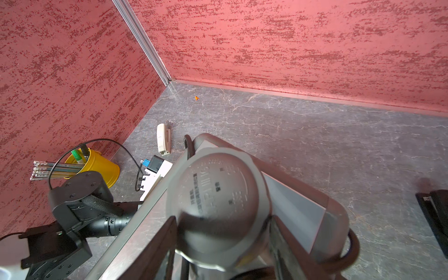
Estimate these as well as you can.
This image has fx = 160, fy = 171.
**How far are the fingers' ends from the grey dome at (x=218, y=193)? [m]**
0.021 m

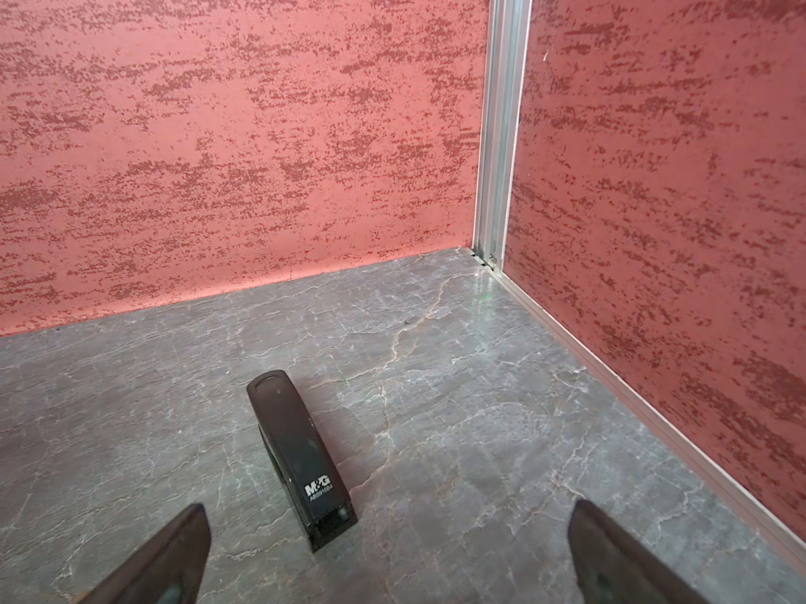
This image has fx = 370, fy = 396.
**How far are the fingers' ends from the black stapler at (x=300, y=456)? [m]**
0.124 m

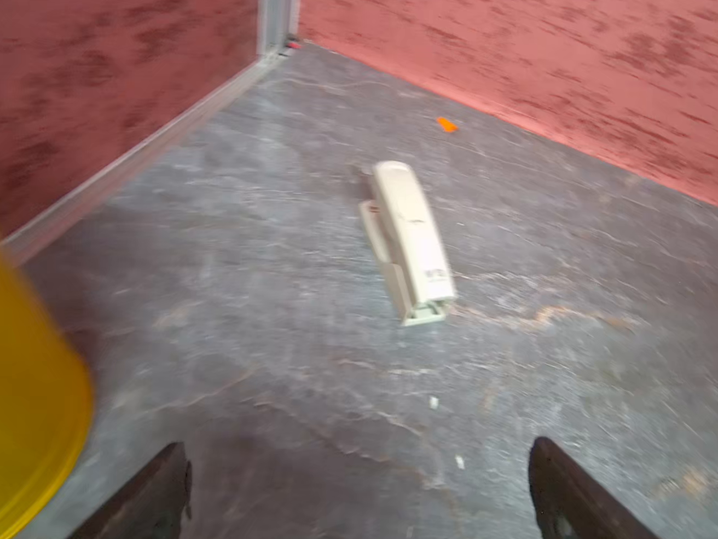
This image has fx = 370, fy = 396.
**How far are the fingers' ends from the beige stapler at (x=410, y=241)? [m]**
0.143 m

